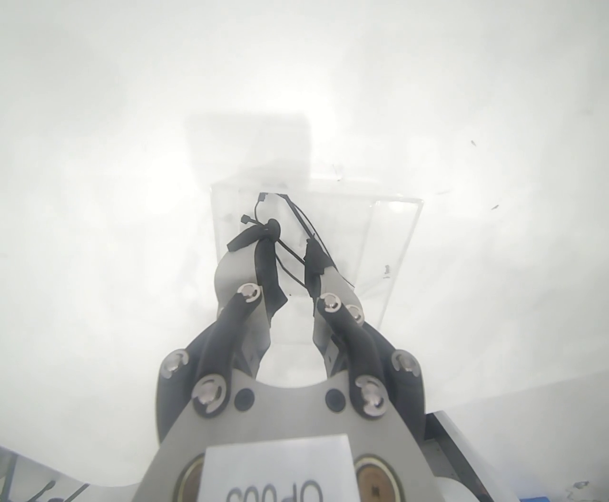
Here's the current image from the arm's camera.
> Give me the range from the camera to point (154,283). Report lengths in centimetres. Tell me briefly.
About 15.8 cm from the camera.
> Give me the range from the camera to point (52,75). Report lengths in centimetres. Tell me briefly.
About 10.5 cm from the camera.
> Give me the range from the camera to point (302,313). Report lengths in centimetres. Tell me briefly.
About 17.4 cm from the camera.
> Give me the range from the camera to point (74,47). Report lengths in centimetres. Tell me briefly.
About 10.0 cm from the camera.
> Give me the range from the camera to point (63,320). Report lengths in centimetres. Tell me briefly.
About 17.1 cm from the camera.
> Give me the range from the camera to point (314,161). Report lengths in centimetres. Tell me briefly.
About 12.4 cm from the camera.
> Give me the range from the camera to point (276,209). Report lengths in centimetres. Tell me briefly.
Somewhere near 13.6 cm.
